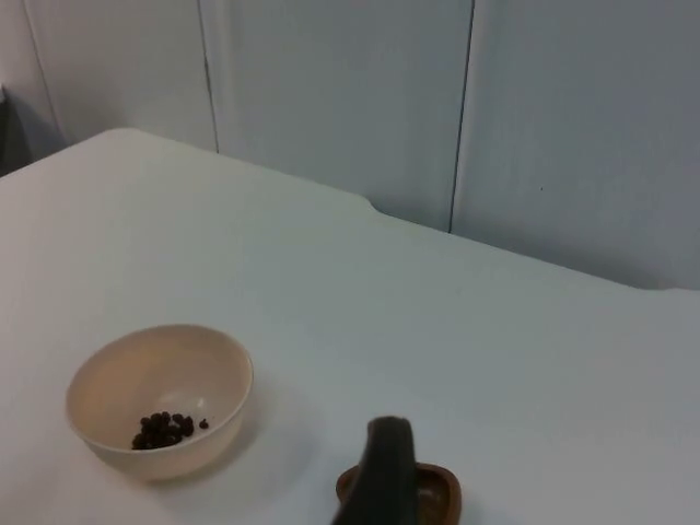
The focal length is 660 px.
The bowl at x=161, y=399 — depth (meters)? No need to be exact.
0.60
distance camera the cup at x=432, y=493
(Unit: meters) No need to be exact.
0.51
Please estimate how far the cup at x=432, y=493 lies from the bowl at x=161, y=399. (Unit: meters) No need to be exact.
0.25
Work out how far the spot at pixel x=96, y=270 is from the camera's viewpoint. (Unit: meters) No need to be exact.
0.78
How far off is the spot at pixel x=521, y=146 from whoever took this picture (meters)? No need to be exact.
0.77
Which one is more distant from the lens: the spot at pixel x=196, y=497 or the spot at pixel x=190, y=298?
spot at pixel x=190, y=298
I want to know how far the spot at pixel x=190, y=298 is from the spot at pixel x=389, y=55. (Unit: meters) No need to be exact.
0.37
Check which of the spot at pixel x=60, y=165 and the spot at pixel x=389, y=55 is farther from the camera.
spot at pixel x=60, y=165
